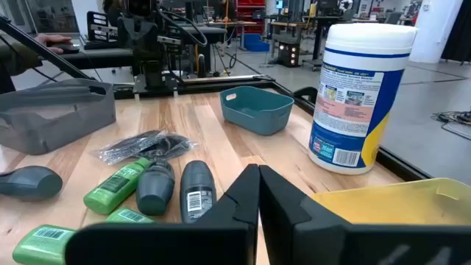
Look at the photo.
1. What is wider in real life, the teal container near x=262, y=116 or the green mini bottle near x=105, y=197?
The teal container
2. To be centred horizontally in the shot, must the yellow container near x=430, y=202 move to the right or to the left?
Left
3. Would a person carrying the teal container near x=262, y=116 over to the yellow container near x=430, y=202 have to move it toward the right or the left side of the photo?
Right
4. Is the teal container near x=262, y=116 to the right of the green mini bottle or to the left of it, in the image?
Right
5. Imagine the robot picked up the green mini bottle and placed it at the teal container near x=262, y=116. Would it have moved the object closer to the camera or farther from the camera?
Farther
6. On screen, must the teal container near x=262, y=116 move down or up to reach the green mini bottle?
Down
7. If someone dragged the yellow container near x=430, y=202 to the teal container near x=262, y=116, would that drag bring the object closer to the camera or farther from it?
Farther
